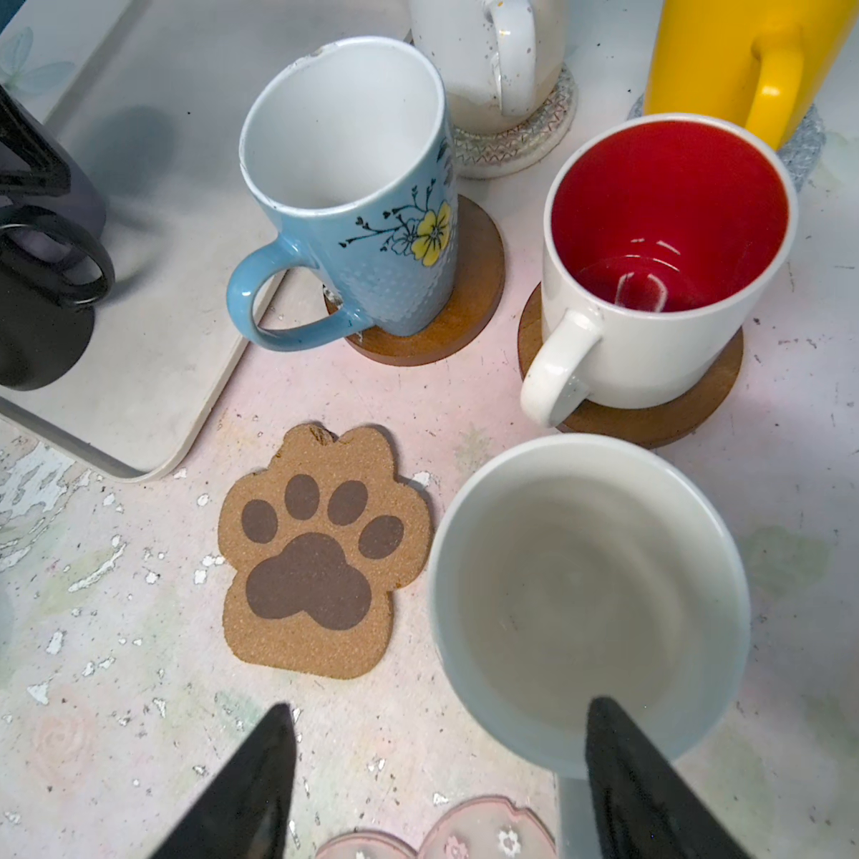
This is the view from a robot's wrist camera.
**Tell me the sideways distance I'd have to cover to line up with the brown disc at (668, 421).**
11.6 cm right.

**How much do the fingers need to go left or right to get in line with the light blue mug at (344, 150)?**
3.8 cm left.

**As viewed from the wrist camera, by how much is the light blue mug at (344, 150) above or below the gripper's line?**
10.2 cm up.

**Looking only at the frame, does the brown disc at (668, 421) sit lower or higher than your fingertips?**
Higher.

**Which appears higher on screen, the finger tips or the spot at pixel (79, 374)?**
The spot at pixel (79, 374).

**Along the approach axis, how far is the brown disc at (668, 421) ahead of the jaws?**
Around 15.2 cm.

